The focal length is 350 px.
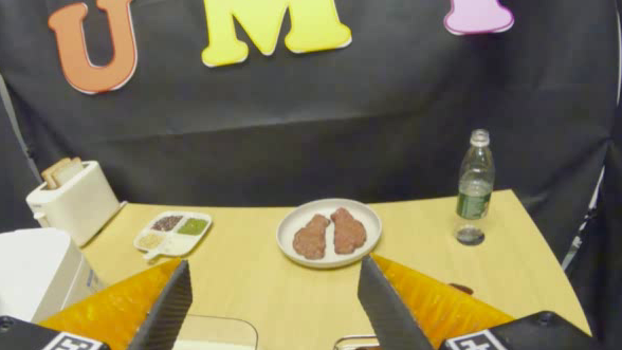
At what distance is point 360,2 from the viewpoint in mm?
653

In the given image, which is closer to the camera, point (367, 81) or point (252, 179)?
point (367, 81)

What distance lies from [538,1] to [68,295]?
1.122 metres

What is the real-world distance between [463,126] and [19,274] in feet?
2.998

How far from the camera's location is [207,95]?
2.507 feet

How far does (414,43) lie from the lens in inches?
26.40

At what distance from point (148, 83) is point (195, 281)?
55.7cm

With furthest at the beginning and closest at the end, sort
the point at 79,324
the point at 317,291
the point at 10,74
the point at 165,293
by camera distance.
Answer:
the point at 10,74, the point at 317,291, the point at 165,293, the point at 79,324

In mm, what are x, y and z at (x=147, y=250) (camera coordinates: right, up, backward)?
(-332, -188, -636)

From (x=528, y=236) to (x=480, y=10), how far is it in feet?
1.792

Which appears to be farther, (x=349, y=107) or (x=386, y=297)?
(x=349, y=107)

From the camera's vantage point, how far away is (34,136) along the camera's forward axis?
814mm

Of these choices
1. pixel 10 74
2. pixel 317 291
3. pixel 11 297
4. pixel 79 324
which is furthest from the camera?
pixel 10 74

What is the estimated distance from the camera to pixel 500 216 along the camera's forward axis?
602 mm

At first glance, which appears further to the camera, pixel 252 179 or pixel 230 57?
pixel 252 179

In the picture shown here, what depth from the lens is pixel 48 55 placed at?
0.714 meters

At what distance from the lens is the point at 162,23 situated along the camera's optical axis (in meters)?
0.690

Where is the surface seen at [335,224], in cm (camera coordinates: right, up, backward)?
(5.0, -11.1, -66.2)

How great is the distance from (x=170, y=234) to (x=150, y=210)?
0.160 metres

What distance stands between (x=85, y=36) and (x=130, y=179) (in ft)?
1.578

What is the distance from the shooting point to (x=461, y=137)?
75.5 cm

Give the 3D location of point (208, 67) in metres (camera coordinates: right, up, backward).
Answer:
(-0.238, 0.285, -0.735)

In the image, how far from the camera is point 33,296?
0.285 metres
